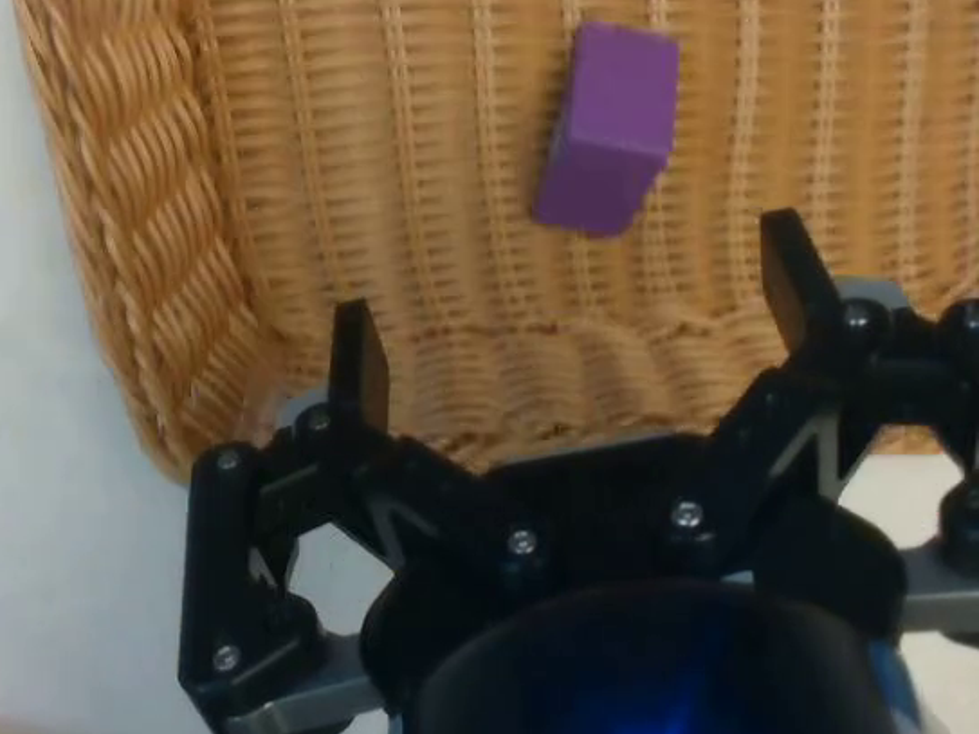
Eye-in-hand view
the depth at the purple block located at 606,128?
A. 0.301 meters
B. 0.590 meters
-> A
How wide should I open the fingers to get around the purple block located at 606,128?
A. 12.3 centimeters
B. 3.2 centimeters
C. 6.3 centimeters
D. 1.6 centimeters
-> B
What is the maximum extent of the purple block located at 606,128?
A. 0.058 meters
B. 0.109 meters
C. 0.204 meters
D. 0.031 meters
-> A
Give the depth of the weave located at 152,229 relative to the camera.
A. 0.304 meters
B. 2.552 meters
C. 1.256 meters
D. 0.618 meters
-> A
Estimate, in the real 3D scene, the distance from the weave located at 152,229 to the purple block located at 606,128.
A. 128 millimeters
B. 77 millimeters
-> A
